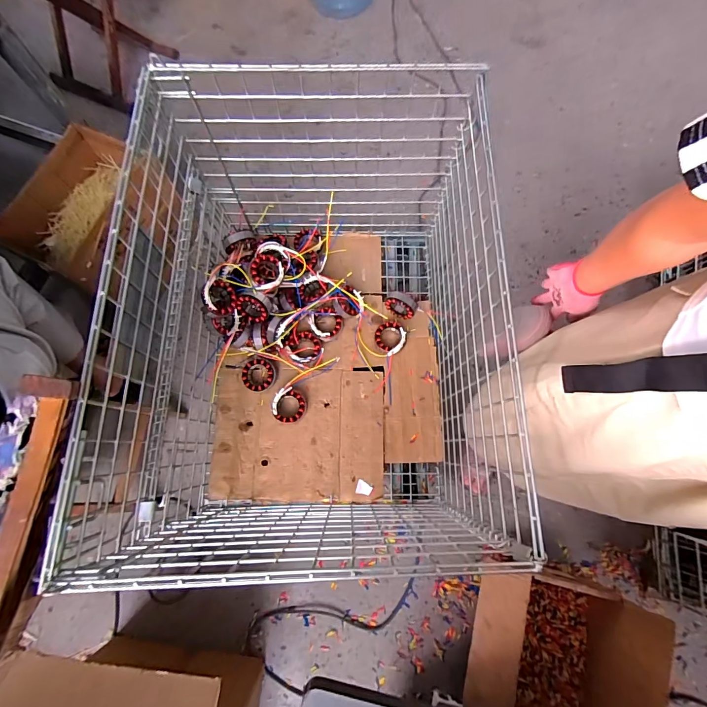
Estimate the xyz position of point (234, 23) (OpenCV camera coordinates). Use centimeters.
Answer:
(-46.1, -128.3, 143.8)

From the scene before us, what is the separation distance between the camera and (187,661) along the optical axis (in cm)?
89.0

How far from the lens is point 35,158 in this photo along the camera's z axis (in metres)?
1.328

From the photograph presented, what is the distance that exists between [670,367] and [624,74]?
65.99 inches

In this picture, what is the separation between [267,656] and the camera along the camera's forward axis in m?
0.931

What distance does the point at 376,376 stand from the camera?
0.985 meters

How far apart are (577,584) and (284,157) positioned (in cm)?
118.2

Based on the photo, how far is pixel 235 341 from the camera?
928mm

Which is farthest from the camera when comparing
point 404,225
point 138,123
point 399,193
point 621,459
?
point 404,225

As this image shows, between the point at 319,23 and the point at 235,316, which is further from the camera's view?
the point at 319,23

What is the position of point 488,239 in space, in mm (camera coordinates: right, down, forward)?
(219, -186, 601)

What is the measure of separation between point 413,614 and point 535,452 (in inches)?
26.72

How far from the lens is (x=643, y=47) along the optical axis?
1409mm

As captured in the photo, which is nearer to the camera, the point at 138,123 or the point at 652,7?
the point at 138,123

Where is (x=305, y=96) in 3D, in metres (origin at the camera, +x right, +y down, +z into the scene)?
(-0.086, -0.462, 0.665)

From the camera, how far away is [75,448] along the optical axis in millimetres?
474

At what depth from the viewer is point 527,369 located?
1.837ft

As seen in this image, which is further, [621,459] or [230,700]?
[230,700]

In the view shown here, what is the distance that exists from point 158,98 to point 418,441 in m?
0.899

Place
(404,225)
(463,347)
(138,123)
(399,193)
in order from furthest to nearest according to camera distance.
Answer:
(404,225) > (399,193) > (463,347) > (138,123)

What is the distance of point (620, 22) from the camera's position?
142.6cm

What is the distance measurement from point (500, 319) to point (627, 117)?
133.7cm

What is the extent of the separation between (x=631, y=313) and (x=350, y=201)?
702 mm
